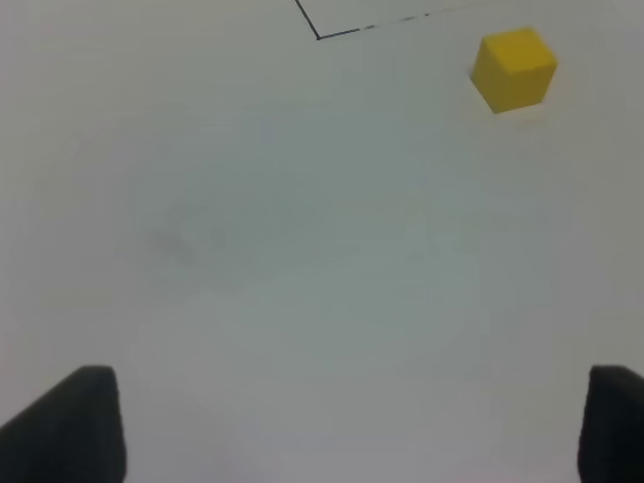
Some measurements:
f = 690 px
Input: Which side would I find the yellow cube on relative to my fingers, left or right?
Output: The answer is right.
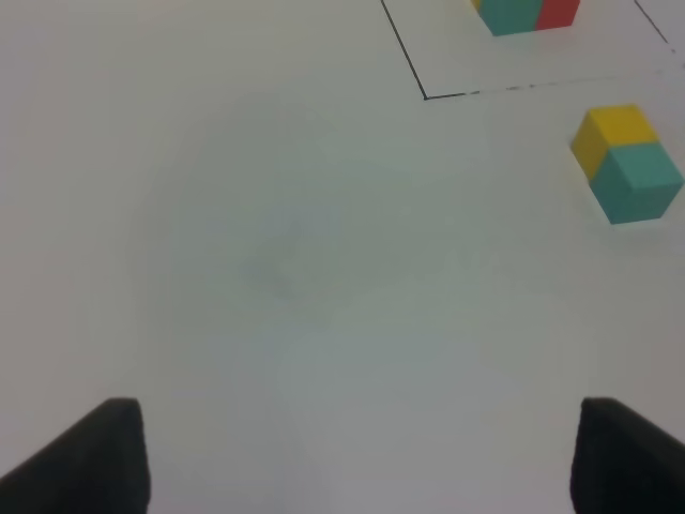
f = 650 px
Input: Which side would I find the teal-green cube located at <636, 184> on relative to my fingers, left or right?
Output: The answer is right.
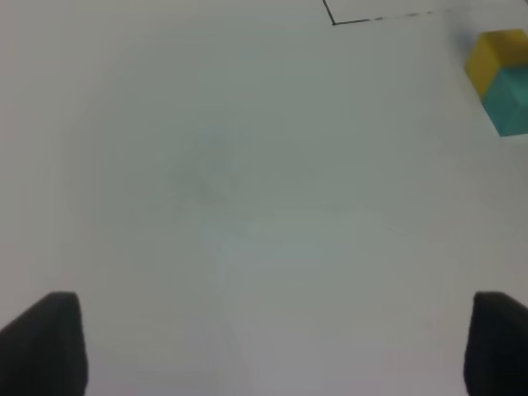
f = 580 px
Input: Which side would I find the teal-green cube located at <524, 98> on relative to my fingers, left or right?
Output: The answer is right.
